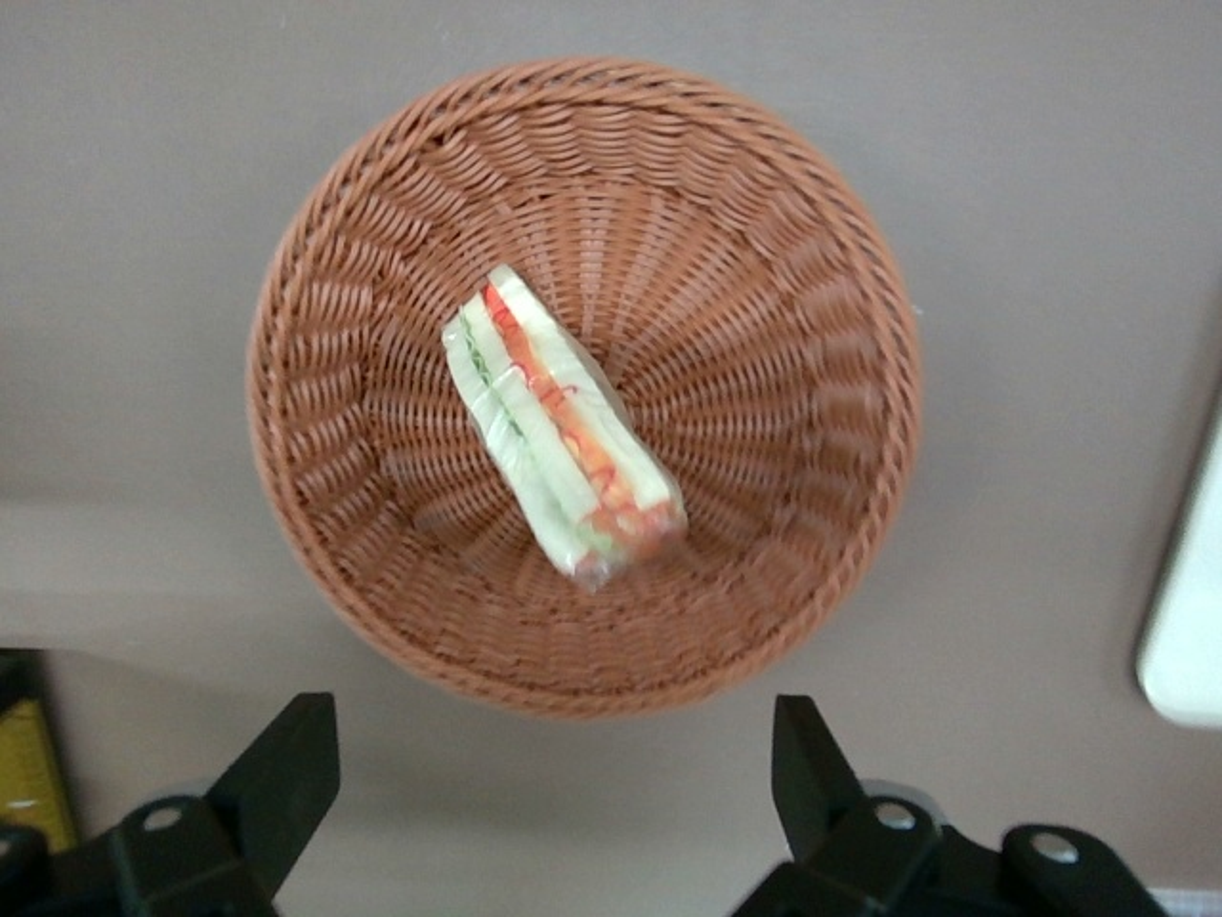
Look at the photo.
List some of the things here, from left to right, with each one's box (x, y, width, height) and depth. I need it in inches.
1. brown wicker basket: [248, 59, 670, 657], 13.8 in
2. wrapped sandwich: [443, 266, 244, 322], 10.1 in

